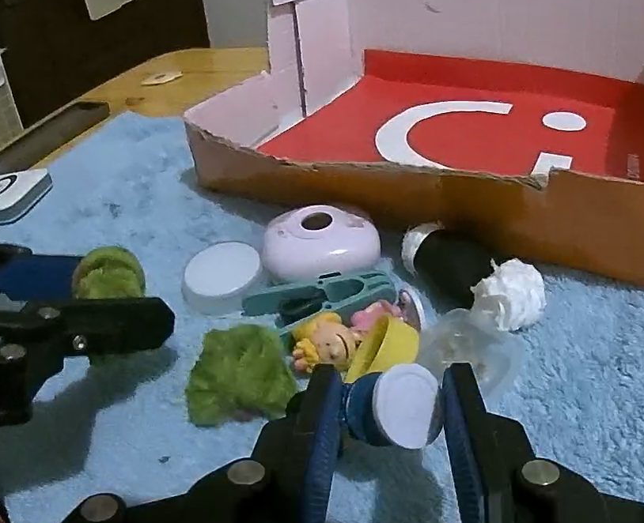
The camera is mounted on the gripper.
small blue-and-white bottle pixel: (392, 406)
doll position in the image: (333, 344)
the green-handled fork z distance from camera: Green-handled fork not visible
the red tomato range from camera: Can't see any red tomato
